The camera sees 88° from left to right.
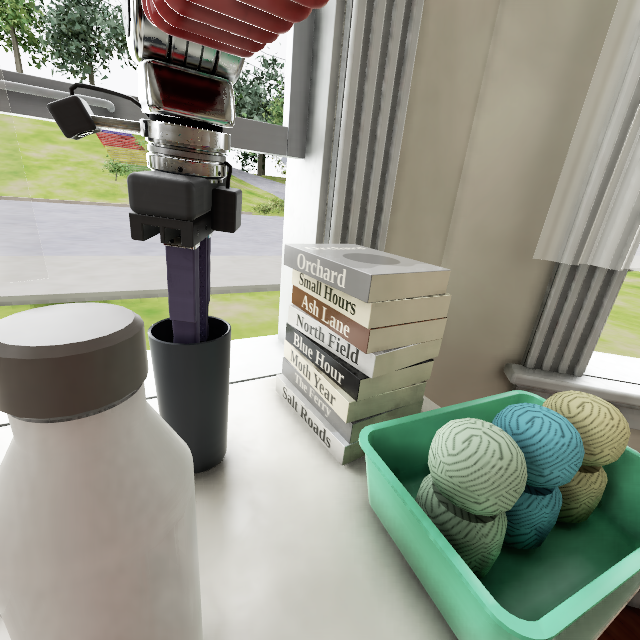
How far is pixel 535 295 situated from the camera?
0.84 meters

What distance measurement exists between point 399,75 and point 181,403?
26.10 inches

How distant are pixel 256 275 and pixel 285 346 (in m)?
5.66

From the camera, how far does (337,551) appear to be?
1.038ft

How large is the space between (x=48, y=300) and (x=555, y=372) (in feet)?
17.15

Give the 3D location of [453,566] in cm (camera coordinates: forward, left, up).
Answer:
(23.2, -9.4, -17.3)

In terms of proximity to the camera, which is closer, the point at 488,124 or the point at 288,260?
the point at 288,260

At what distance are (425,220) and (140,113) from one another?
0.60m

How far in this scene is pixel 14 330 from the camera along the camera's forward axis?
99mm

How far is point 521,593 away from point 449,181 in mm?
756

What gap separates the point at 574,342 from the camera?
82.6 centimetres

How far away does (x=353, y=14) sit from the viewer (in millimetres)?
525

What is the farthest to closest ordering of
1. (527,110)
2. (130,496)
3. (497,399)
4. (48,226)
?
(48,226) → (527,110) → (497,399) → (130,496)

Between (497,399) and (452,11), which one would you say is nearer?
(497,399)

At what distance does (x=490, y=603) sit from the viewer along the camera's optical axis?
210 millimetres

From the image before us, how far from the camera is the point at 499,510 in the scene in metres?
0.26

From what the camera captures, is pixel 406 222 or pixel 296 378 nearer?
pixel 296 378

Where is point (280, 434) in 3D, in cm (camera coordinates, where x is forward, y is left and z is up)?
(46.2, 5.5, -16.0)

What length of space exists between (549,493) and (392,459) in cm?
15.0

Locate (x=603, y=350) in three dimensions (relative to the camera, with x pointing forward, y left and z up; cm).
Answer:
(442.8, -381.1, -41.0)

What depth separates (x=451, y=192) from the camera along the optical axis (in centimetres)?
79.0

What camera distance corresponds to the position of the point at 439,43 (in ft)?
2.10

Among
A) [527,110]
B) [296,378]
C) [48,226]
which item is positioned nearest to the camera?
[296,378]
